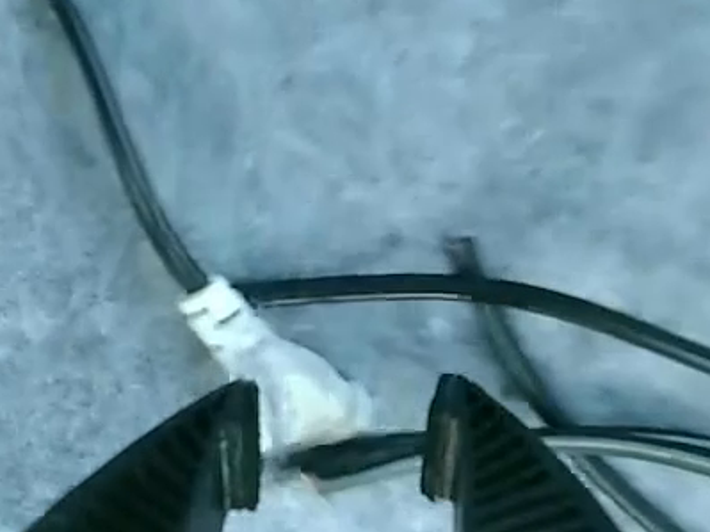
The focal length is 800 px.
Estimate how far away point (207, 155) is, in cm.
13.3
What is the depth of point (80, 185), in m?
0.14
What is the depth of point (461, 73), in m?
0.13
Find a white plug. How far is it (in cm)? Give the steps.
Location: (267, 356)
Opposite edges: (236, 291), (327, 442)
Size in pixels = √((327 − 236)² + (442 − 291)²) = 176 px
Actual size ≈ 3.4 cm
Distance = focal length × actual size ÷ size in pixels = 800 × 3.4 ÷ 176 = 15.5 cm
